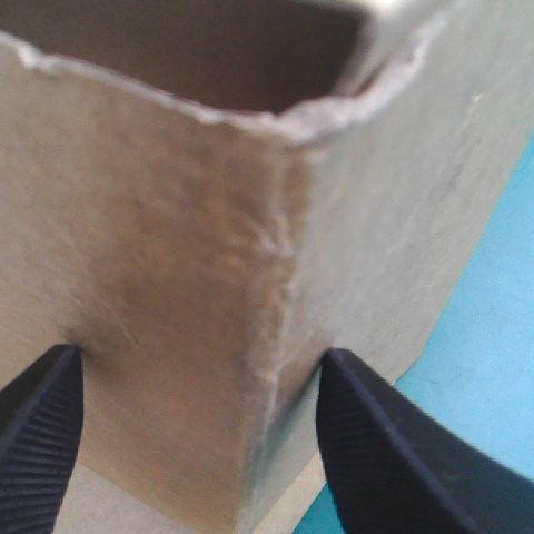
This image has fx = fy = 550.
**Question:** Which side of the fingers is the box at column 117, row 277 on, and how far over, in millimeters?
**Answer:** From here, 15 millimeters to the left.

